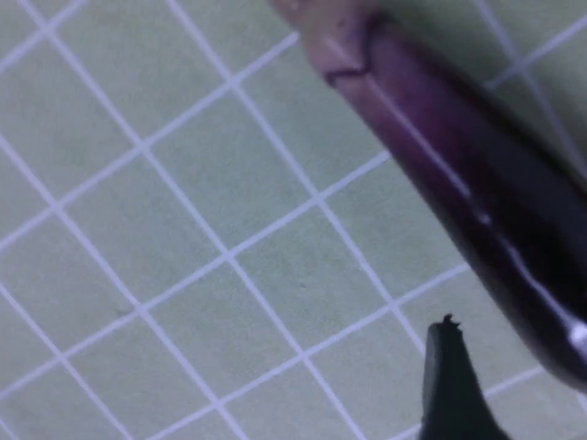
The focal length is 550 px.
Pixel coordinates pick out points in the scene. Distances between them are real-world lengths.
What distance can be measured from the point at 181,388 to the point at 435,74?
0.152 meters

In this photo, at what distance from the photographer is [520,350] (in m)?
0.204

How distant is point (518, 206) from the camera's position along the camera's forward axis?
15.6 cm

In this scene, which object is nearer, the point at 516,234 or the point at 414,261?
the point at 516,234

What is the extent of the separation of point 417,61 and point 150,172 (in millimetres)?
100

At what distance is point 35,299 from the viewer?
0.217m

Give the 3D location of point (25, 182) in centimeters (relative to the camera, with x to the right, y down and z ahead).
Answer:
(-9.6, -1.3, 20.6)

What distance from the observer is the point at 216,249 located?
0.675ft

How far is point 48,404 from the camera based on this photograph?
9.04 inches

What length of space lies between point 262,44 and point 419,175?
70mm

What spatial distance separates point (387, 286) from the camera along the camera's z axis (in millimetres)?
203

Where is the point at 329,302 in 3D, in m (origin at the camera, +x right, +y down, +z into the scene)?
(0.013, 0.031, 0.207)

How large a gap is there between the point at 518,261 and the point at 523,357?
0.207ft

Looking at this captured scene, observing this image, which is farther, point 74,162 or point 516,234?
point 74,162

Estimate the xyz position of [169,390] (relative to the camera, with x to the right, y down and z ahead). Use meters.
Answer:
(-0.049, 0.068, 0.222)

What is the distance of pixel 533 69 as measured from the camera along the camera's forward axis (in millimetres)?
181

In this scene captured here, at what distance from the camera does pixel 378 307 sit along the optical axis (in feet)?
0.673

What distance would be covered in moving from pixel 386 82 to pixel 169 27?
7.8cm

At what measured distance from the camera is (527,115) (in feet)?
0.605

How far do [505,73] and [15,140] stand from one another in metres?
0.171

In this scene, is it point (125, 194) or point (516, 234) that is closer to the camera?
point (516, 234)
